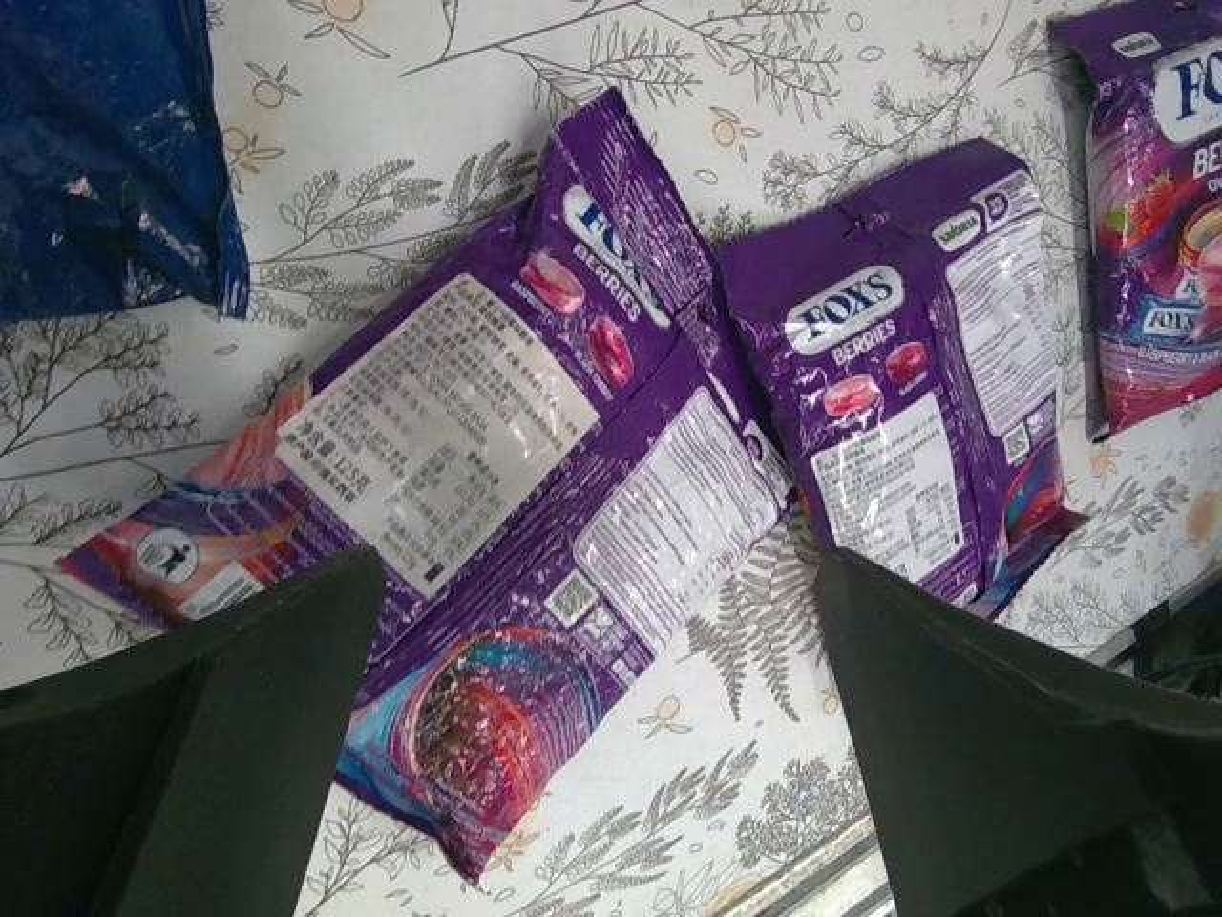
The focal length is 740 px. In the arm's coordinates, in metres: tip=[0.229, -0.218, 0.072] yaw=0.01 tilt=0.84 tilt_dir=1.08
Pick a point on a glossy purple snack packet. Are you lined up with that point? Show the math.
Glossy purple snack packet: at (541, 434)
Spot straight below the gripper: (533, 526)
Gap right in the image ≈ 0.002 m
Gap up in the image ≈ 0.022 m
Image right, in the arm's axes = (cos(yaw), sin(yaw)) = (cos(0.01), sin(0.01)) = (1.000, 0.010)
Image up, in the arm's axes = (-sin(yaw), cos(yaw)) = (-0.010, 1.000)
Move = gap right · image right + gap up · image up = 0.002 · (1.000, 0.010) + 0.022 · (-0.010, 1.000) = (0.002, 0.022) m
New position = tip + move = (0.229, -0.218) + (0.002, 0.022) = (0.231, -0.196) m
Distance to move = √(0.002² + 0.022²) = 0.022 m
Lined up (within 0.02 m)? 0.022 ≥ 0.02, so no
